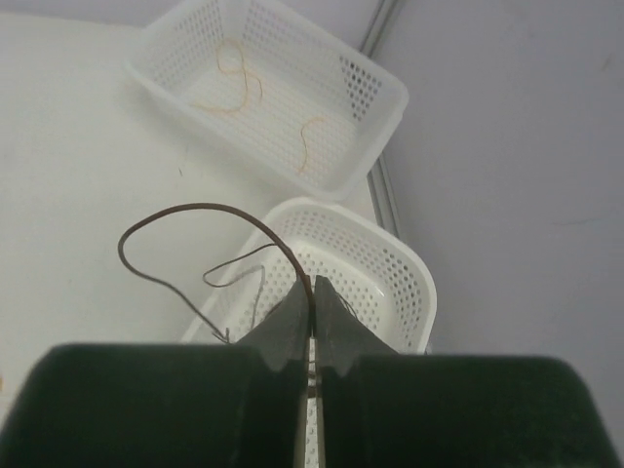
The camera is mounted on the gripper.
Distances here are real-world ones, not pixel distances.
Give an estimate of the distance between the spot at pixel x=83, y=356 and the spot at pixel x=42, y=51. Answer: 74.5cm
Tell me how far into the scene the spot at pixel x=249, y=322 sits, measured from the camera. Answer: 48.2cm
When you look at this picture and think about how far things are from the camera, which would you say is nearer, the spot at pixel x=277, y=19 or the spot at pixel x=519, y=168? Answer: the spot at pixel x=519, y=168
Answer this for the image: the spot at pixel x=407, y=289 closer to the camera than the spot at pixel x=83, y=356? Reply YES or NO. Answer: NO
